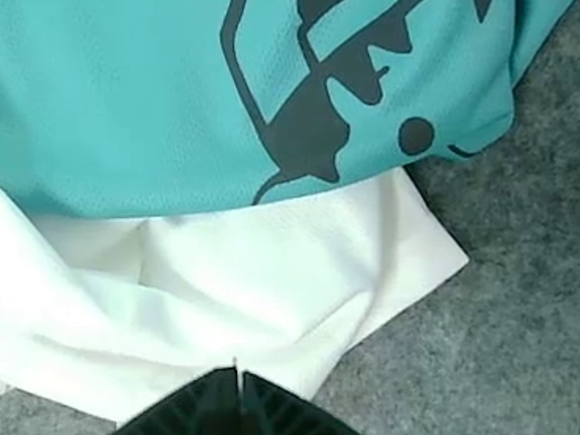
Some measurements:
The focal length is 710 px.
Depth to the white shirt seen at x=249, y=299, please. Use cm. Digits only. 18.6
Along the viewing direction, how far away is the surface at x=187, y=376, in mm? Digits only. 190
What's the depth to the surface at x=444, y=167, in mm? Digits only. 212
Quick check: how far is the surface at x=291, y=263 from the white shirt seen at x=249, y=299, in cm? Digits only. 1.5
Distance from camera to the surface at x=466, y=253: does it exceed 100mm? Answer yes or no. Yes
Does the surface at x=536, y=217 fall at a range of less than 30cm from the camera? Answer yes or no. Yes
